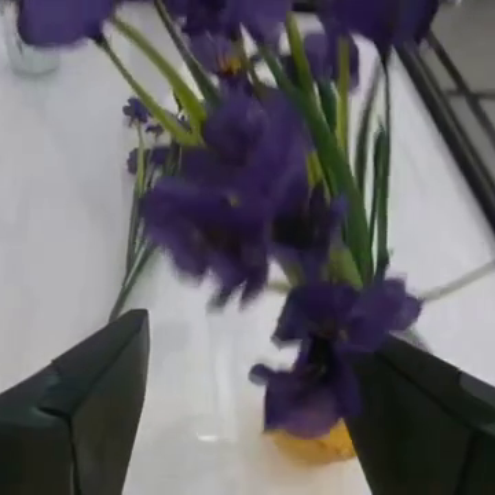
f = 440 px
Fingertips to the yellow vase: how far (cm)? Roughly is fine. -> Something like 21 centimetres.
